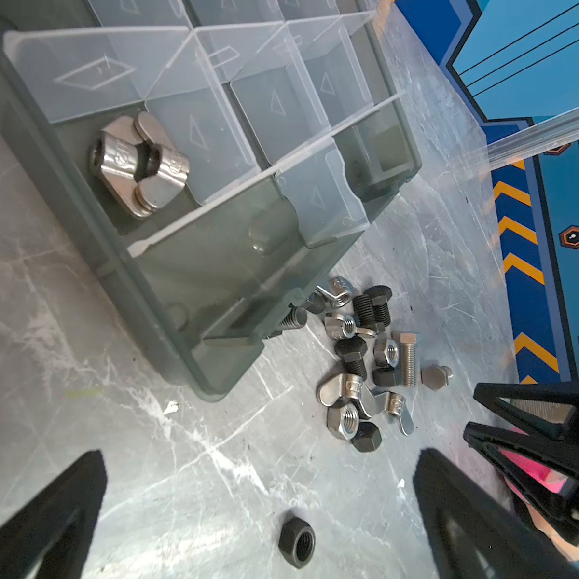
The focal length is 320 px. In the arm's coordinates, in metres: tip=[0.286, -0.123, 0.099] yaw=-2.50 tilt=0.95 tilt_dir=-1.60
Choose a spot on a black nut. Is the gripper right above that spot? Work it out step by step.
Black nut: at (297, 535)
Spot straight below the gripper: (140, 428)
Offset right in the picture ~ 0.098 m
Offset up in the picture ~ -0.068 m
Picture right, in the arm's axes = (cos(yaw), sin(yaw)) = (cos(-2.50), sin(-2.50)) = (-0.801, -0.598)
Picture up, in the arm's axes = (-sin(yaw), cos(yaw)) = (0.598, -0.801)
Move = offset right * picture right + offset up * picture up = 0.098 * (-0.801, -0.598) + (-0.068) * (0.598, -0.801) = (-0.119, -0.004) m
Goal = tip + move = (0.286, -0.123) + (-0.119, -0.004) = (0.167, -0.127) m
Length of the move = sqrt((-0.119)**2 + (-0.004)**2) = 0.119 m
Lined up (within 0.02 m)? 0.119 >= 0.02, so no
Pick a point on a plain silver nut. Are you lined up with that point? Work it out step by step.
Plain silver nut: at (342, 419)
Spot straight below the gripper: (140, 428)
Offset right in the picture ~ 0.148 m
Offset up in the picture ~ -0.009 m (measured parallel to the ground, though from here the point appears above the landing spot)
Picture right, in the arm's axes = (cos(yaw), sin(yaw)) = (cos(-2.50), sin(-2.50)) = (-0.801, -0.598)
Picture up, in the arm's axes = (-sin(yaw), cos(yaw)) = (0.598, -0.801)
Move = offset right * picture right + offset up * picture up = 0.148 * (-0.801, -0.598) + (-0.009) * (0.598, -0.801) = (-0.124, -0.081) m
Goal = tip + move = (0.286, -0.123) + (-0.124, -0.081) = (0.162, -0.204) m
Length of the move = sqrt((-0.124)**2 + (-0.081)**2) = 0.148 m
Lined up (within 0.02 m)? 0.148 >= 0.02, so no
